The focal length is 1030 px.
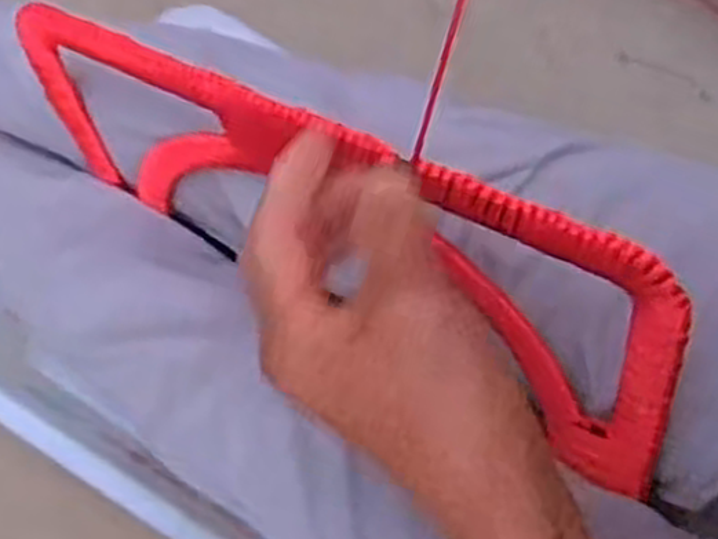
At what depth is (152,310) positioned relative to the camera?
1.630 ft

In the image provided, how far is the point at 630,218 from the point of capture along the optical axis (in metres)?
0.432

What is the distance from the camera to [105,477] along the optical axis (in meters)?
0.638

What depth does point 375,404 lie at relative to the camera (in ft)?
1.028

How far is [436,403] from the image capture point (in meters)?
0.304

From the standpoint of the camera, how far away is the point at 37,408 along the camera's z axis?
652 mm

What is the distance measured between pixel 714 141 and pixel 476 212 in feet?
1.600

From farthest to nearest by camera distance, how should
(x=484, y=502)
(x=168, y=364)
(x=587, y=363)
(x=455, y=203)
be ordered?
(x=168, y=364), (x=587, y=363), (x=455, y=203), (x=484, y=502)

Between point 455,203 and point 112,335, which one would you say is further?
point 112,335

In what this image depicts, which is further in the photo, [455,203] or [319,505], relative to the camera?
[319,505]

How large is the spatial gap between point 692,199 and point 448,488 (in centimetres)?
19.4

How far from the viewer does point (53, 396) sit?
25.95 inches

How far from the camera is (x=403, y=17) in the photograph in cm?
83.9

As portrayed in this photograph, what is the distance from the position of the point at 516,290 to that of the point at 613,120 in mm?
412

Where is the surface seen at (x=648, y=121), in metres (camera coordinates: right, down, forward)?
(0.229, -0.117, 0.804)

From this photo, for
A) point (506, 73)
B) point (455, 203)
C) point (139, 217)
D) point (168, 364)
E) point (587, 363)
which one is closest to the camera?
point (455, 203)

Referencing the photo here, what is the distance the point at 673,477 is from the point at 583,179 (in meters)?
0.138

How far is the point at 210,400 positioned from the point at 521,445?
202mm

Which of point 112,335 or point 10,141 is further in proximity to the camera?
point 10,141

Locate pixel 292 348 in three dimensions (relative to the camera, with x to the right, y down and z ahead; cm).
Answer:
(-2.0, 2.4, 32.0)

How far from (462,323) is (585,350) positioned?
14.8 cm

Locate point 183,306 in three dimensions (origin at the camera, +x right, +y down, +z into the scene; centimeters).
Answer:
(-8.2, 1.7, 49.2)

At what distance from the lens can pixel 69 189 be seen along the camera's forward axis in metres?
0.569
